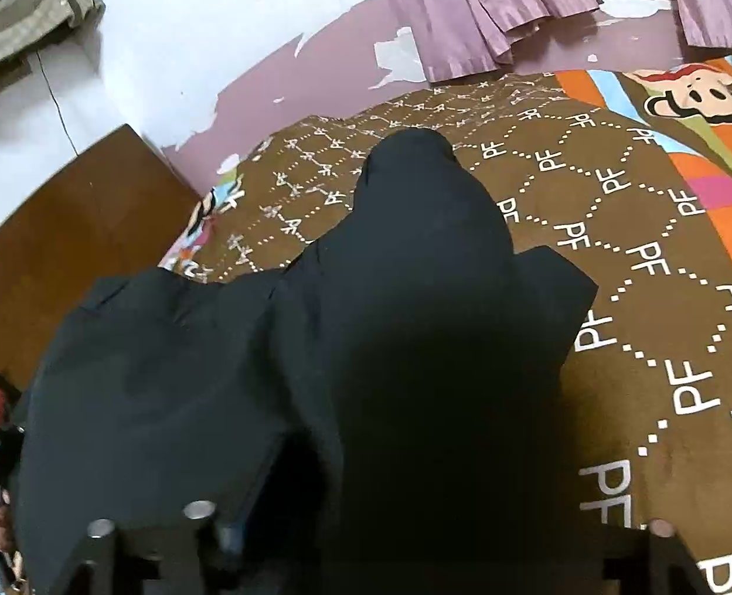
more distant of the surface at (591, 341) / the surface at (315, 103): The surface at (315, 103)
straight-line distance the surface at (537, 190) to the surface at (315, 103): 891 millimeters
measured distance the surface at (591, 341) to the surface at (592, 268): 66 millimeters
